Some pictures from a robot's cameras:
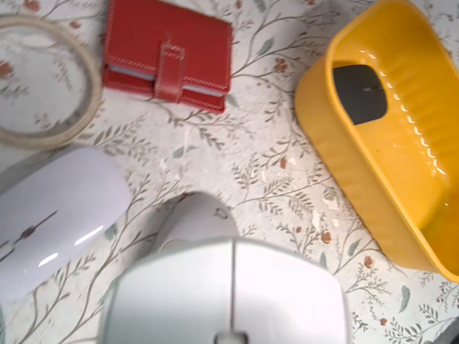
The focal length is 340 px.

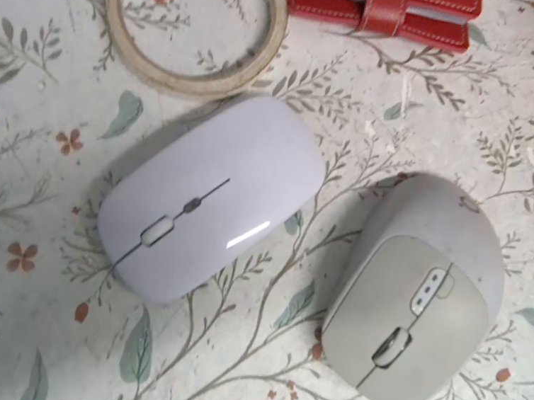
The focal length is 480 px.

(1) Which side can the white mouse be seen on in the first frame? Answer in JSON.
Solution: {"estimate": "left"}
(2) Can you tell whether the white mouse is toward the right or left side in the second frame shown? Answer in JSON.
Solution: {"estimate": "right"}
